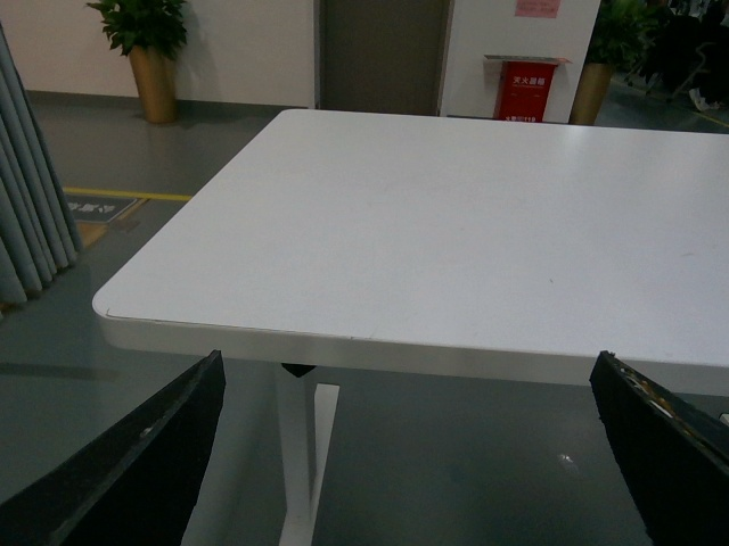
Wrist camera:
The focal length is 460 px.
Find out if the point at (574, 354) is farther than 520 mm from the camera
No
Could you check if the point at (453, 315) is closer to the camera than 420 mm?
Yes
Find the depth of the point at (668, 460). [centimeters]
Roughly 7.8 cm
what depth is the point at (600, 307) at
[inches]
Roughly 12.7 in
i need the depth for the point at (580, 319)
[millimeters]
Roughly 308 mm
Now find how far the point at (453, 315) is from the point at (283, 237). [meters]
Roughly 0.171 m
